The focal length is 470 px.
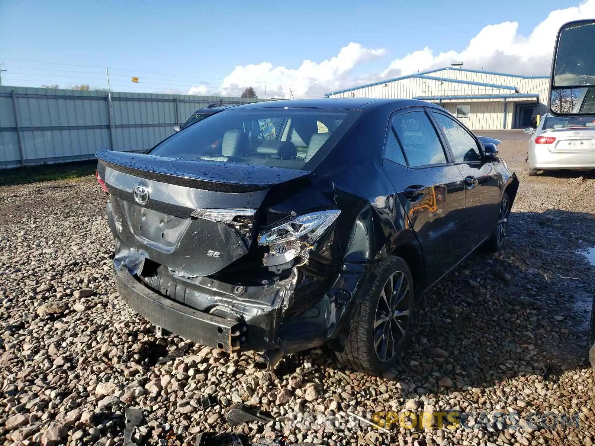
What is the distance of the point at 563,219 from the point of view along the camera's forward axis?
23.7 feet

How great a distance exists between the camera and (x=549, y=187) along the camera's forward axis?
405 inches

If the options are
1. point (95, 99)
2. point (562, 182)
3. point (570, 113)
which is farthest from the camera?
point (95, 99)

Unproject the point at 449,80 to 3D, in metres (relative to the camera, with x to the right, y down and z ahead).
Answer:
(13.28, -12.53, 40.91)

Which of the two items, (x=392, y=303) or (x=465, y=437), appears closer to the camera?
(x=465, y=437)

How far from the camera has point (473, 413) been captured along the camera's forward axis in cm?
265

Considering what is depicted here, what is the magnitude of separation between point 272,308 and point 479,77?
157ft

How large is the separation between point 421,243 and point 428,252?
17 centimetres

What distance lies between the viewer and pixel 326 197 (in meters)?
2.45

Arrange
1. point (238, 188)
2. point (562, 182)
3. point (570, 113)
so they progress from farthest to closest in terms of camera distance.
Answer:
1. point (562, 182)
2. point (570, 113)
3. point (238, 188)

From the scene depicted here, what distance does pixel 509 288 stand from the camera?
441 cm

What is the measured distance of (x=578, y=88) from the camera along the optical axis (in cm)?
265

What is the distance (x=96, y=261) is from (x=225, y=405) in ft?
9.89

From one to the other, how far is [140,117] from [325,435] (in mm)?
16614

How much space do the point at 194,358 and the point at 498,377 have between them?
6.53 ft

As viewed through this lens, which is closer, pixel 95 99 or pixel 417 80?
pixel 95 99

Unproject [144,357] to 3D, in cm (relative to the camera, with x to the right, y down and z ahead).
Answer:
(-105, 92, 319)

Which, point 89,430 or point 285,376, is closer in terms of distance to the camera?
point 89,430

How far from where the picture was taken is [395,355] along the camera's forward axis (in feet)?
9.95

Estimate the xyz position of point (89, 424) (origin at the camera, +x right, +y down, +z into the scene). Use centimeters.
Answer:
(-112, 108, 251)

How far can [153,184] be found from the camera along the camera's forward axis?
253cm

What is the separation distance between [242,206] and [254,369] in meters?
1.28

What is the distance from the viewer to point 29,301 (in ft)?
13.3
